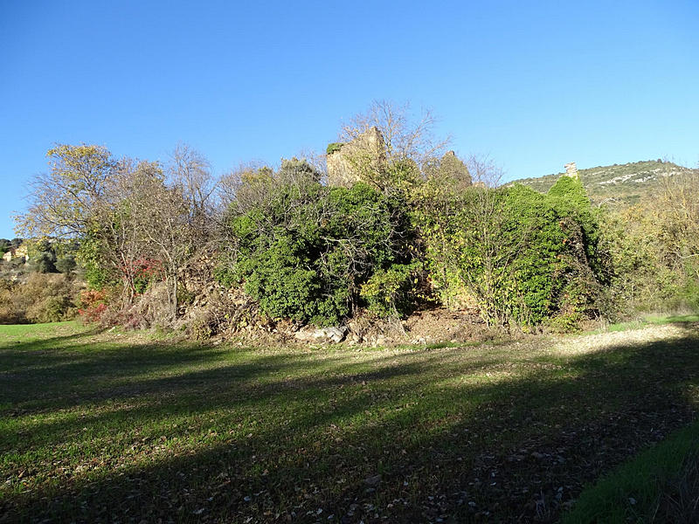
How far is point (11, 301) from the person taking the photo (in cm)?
2572

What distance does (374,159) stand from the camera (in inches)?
838

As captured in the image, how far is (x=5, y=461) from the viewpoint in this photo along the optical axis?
4.93 m

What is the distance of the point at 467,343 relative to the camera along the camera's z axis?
1434 cm

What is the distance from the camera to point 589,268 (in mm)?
15492

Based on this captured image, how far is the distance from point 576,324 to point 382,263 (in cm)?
716

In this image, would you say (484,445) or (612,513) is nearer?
(612,513)

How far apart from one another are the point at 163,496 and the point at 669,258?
2710 cm

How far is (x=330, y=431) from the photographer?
570cm

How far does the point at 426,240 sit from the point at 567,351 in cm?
732

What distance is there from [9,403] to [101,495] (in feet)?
16.6

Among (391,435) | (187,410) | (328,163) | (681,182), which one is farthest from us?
(328,163)

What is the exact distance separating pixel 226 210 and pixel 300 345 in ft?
23.4

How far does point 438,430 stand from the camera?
556 cm

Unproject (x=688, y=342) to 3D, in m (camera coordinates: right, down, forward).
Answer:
(8.33, 1.98, 10.87)

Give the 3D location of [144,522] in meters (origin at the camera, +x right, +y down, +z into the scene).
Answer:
(-1.68, 2.14, 3.64)

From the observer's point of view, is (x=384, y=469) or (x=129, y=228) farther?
(x=129, y=228)

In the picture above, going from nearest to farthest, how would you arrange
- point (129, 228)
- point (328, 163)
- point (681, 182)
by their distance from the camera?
point (129, 228) < point (681, 182) < point (328, 163)

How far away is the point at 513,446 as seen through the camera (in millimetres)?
4887

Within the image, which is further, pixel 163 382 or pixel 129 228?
pixel 129 228

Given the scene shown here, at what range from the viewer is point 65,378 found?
10477 mm

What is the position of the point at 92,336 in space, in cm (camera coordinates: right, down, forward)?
(-1051, 305, 1809)

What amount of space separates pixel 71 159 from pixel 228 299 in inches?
546
